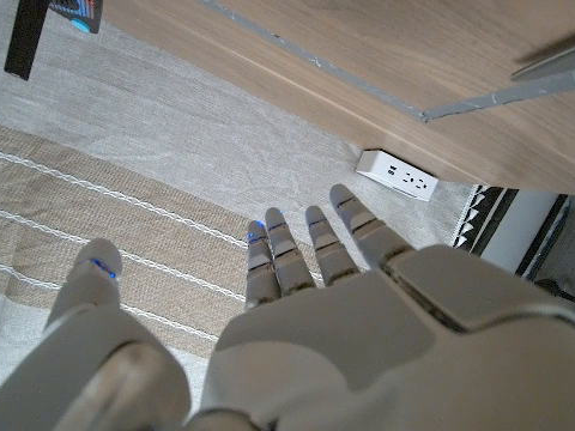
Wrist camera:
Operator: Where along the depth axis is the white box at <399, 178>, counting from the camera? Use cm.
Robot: About 54.1 cm
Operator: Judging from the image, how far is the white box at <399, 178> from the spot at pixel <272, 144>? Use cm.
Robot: About 25.9 cm
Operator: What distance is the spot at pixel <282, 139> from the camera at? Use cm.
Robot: About 55.9 cm
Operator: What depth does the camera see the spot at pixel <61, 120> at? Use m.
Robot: About 0.485 m
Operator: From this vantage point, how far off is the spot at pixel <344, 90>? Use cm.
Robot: About 33.2 cm
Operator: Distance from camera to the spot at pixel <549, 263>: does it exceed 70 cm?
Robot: Yes
